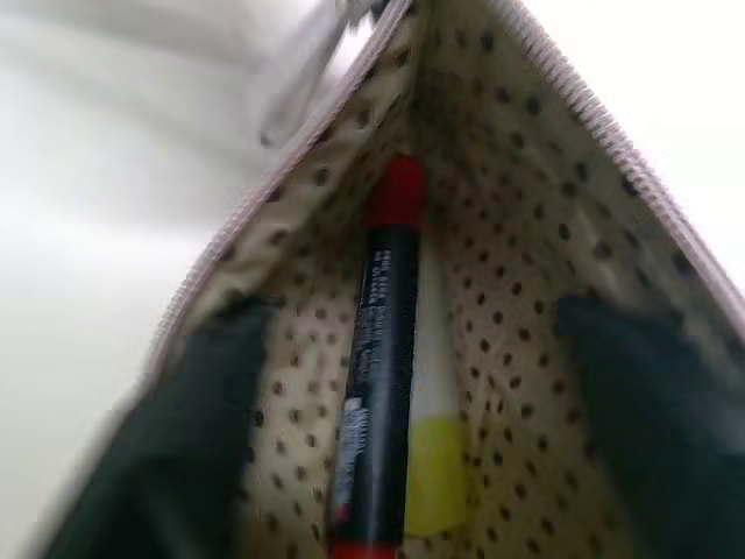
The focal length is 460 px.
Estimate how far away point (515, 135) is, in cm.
9.9
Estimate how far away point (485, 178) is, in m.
0.119
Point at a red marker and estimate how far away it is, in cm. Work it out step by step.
Location: (378, 351)
Edge pixels: (351, 356), (413, 360)
Apparent size = sqrt((413 - 351)^2 + (360 - 356)^2) = 62 px
Physical size ≈ 1.7 cm
Depth = focal length * physical size / apparent size = 460 * 1.7 / 62 = 12.6 cm
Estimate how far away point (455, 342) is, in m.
0.147
